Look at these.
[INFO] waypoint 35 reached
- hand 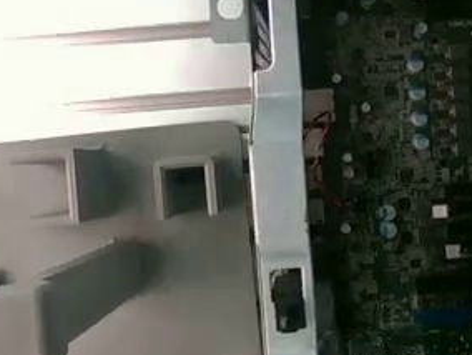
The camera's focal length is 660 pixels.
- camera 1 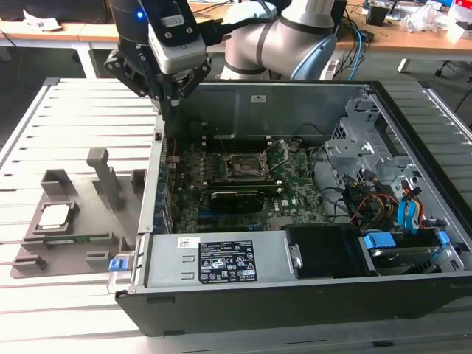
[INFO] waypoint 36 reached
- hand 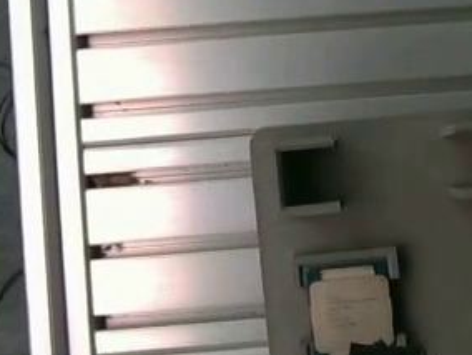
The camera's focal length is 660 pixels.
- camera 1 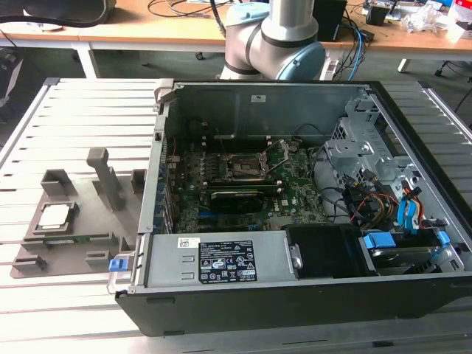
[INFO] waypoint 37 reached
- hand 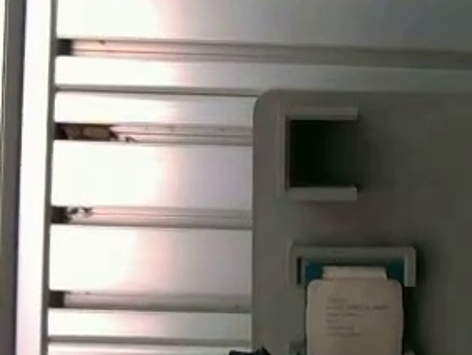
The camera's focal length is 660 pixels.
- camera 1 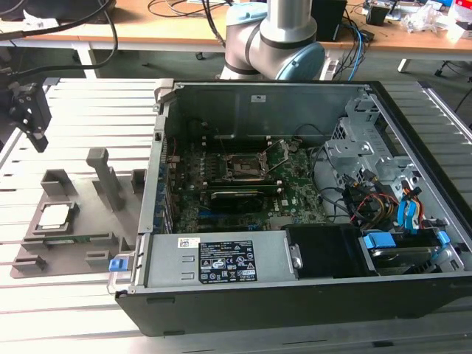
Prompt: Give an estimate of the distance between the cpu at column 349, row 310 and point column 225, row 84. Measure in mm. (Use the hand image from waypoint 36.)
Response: Estimated: 142 mm.

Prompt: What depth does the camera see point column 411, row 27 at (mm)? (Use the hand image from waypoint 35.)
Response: Close to 345 mm.

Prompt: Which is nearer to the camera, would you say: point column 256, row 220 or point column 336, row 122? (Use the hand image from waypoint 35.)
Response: Point column 256, row 220 is closer.

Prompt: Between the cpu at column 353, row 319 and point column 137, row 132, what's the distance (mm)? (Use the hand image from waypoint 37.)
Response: About 134 mm, straight-line.

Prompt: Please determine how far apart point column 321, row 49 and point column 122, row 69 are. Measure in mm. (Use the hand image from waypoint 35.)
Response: About 115 mm, straight-line.

